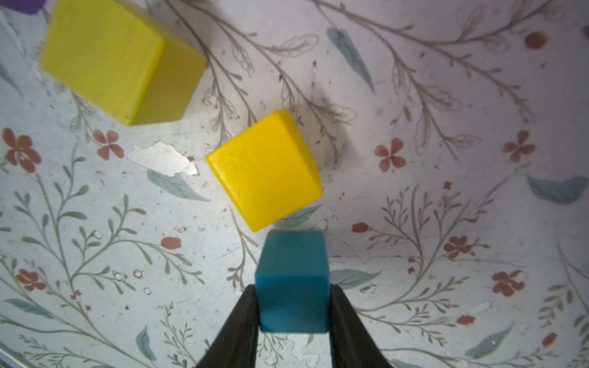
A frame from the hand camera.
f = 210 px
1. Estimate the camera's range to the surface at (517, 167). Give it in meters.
0.093 meters
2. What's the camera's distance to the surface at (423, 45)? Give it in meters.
0.081 meters
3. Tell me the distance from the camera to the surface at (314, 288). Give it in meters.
0.083 meters
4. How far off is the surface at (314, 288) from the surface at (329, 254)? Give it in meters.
0.031 meters
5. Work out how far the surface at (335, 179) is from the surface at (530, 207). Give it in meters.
0.093 meters
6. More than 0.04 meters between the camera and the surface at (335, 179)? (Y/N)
Y
